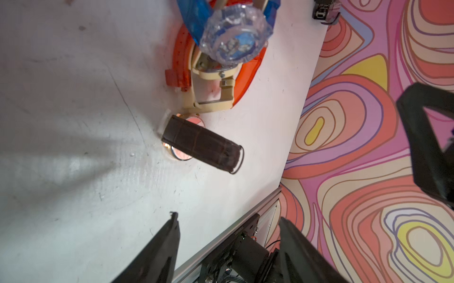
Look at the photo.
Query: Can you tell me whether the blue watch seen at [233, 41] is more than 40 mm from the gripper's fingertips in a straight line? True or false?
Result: true
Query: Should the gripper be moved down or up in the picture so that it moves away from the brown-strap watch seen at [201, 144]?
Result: down
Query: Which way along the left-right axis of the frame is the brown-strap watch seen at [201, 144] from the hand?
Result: left
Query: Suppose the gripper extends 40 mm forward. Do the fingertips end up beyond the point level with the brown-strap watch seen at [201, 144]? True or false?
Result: true
